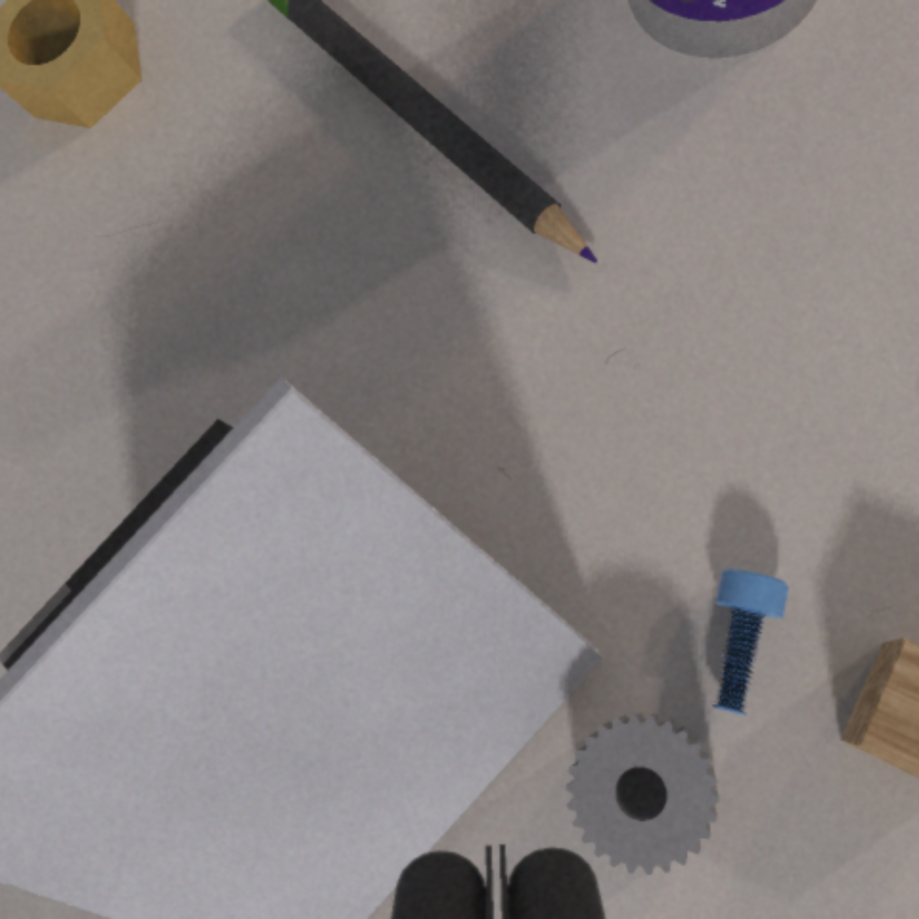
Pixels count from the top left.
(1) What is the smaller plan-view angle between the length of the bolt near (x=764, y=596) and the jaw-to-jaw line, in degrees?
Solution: 74
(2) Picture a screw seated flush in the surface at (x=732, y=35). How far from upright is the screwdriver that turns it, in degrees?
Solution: 90
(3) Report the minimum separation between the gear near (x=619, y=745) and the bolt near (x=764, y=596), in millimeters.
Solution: 8
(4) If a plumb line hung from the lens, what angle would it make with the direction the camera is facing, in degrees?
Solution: 19
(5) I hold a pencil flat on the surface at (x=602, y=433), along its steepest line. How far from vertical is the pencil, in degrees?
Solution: 90
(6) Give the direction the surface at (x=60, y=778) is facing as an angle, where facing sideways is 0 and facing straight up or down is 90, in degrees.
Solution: 35
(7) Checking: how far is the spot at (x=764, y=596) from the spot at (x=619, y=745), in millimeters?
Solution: 46
